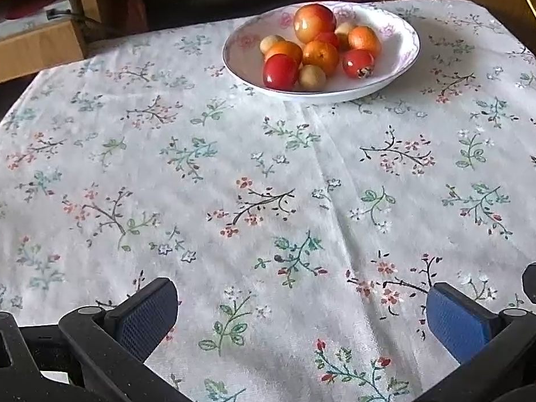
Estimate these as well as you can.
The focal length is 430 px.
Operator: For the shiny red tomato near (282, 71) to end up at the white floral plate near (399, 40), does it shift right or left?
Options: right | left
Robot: right
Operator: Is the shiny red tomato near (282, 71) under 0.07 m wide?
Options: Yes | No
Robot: Yes
